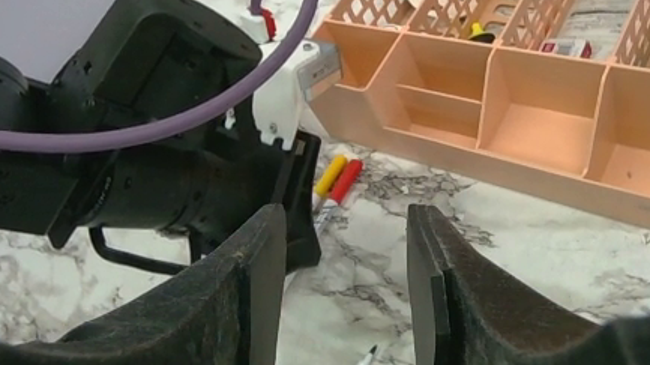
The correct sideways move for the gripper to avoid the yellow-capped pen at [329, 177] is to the right.
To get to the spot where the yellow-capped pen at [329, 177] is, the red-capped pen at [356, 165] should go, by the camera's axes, 0.023 meters to the left, 0.010 meters down and 0.003 meters forward.
